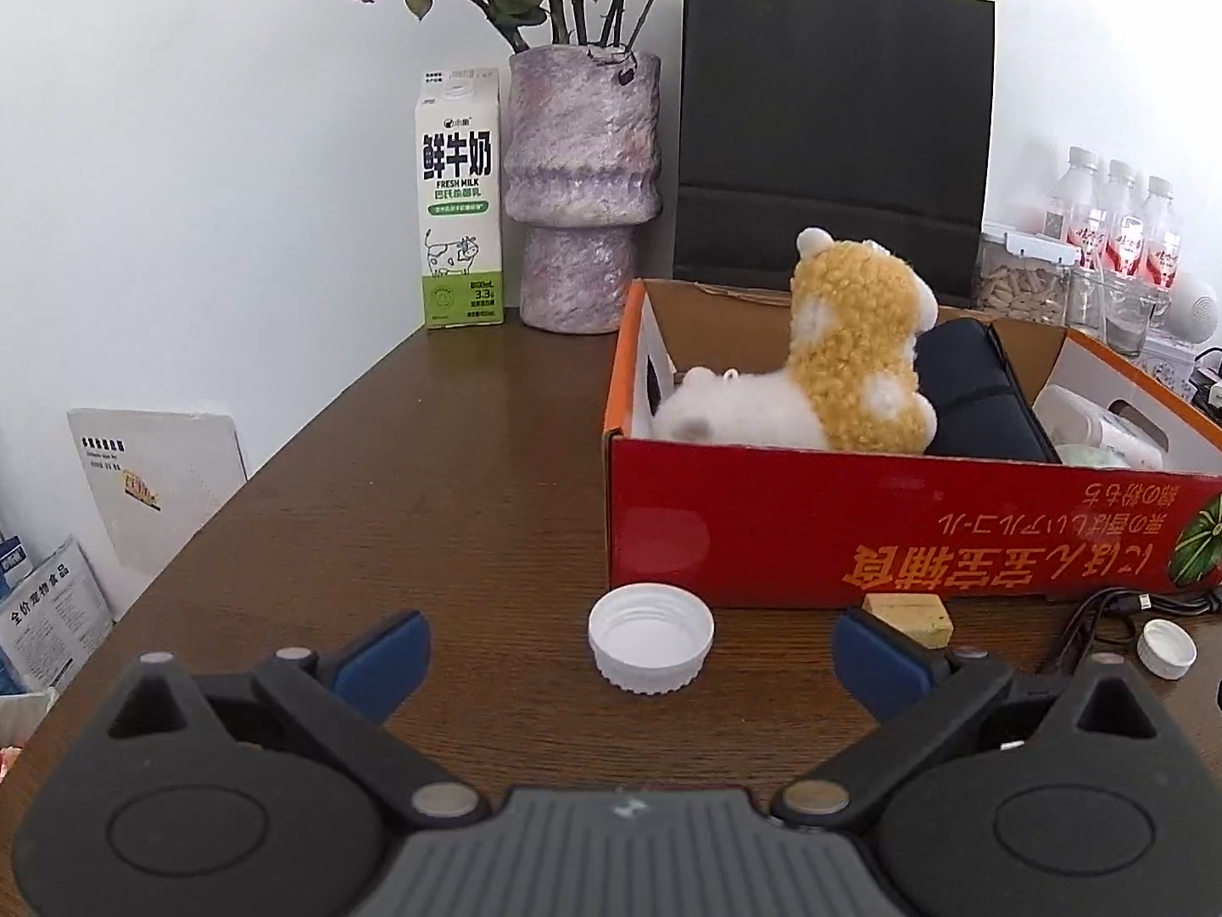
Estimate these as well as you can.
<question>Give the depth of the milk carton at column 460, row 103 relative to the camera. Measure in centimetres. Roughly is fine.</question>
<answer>46 cm.</answer>
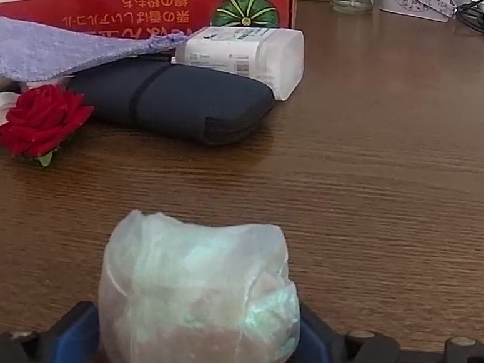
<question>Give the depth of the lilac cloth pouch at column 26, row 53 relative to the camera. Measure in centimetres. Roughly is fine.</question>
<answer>30 cm.</answer>
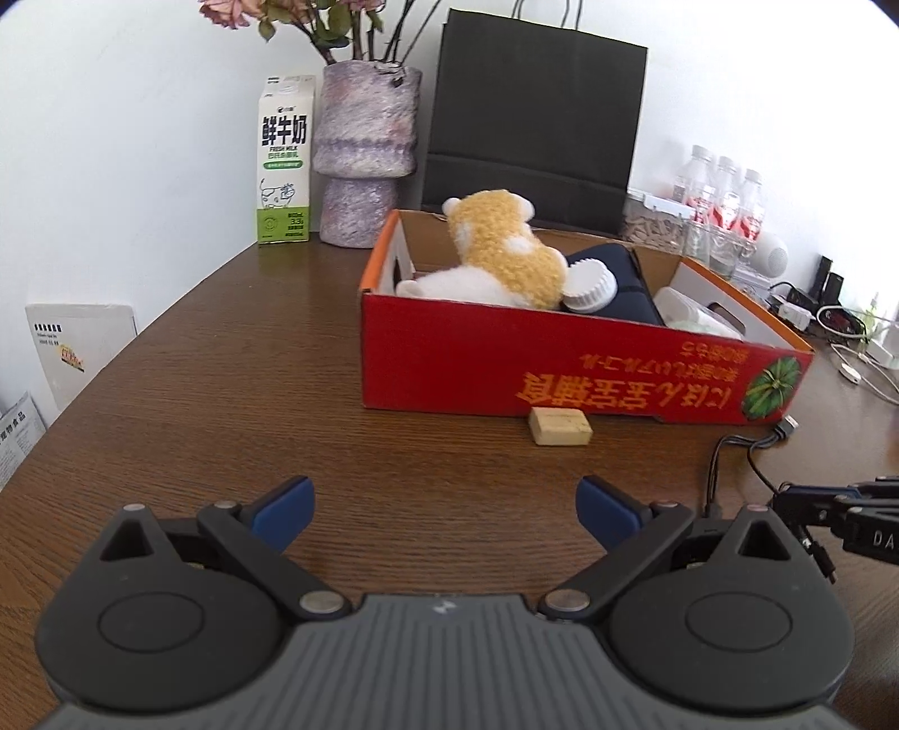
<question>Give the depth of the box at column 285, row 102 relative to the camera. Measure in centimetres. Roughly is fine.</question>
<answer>42 cm.</answer>
